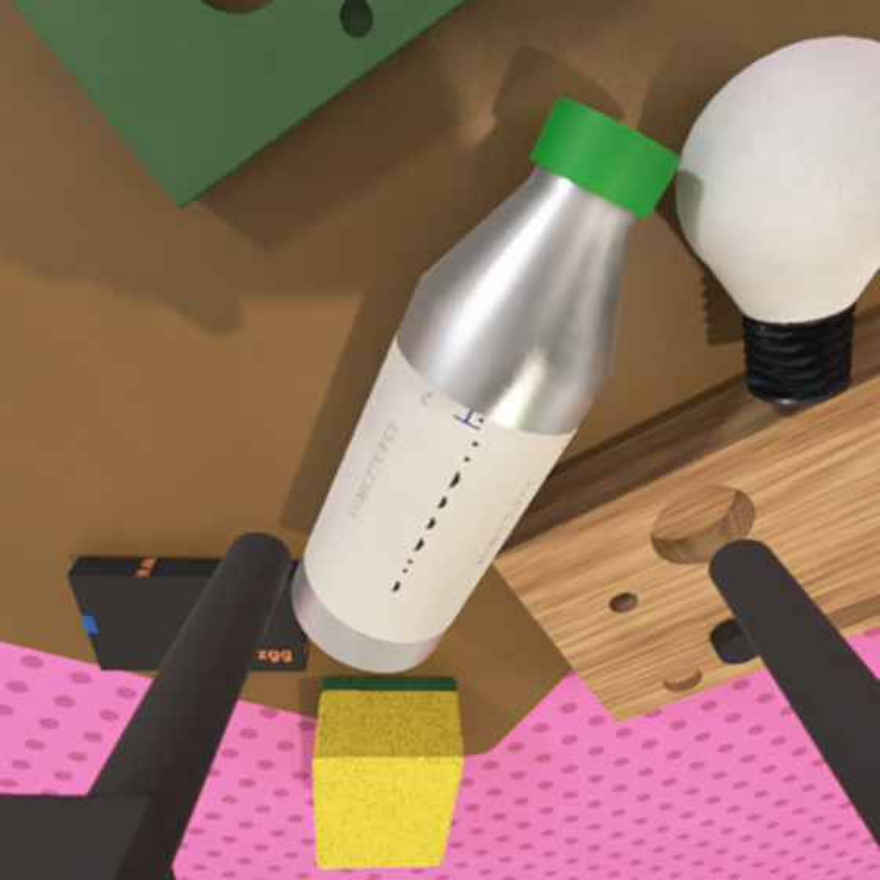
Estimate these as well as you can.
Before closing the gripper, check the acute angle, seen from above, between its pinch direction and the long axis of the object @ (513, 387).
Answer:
66 deg
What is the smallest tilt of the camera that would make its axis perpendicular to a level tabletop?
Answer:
33 deg
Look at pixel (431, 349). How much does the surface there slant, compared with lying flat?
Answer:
52 deg
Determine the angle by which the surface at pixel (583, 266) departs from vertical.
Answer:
65 deg
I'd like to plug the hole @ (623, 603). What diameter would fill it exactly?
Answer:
1 cm
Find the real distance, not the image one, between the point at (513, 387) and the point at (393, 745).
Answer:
18 cm
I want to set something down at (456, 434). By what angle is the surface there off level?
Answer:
19 deg
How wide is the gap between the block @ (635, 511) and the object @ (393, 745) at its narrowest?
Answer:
6 cm
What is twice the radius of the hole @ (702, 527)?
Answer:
3 cm
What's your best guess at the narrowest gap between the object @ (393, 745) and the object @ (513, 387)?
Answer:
7 cm
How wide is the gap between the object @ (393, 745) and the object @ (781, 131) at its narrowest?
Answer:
18 cm
